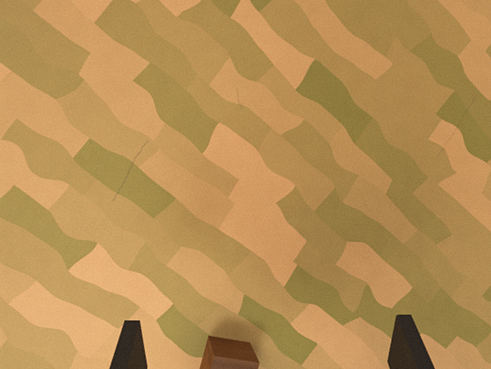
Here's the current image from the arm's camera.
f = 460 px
[request] Are the gripper fingertips closer than 9 cm to the cube? Return a boolean.
[reply] True
[request] Would the hand remain short of the surface at 315,149 following a 3 cm forward move along its axis? Return a boolean.
[reply] True
[request] How much reach is still needed along the approach axis to get level with the surface at 426,95? Roughly is fine.
[reply] Around 10 cm to go.
[request] State the distance between the gripper fingertips and the surface at 290,238. Roughly is fine.
[reply] Around 7 cm, I'd say.
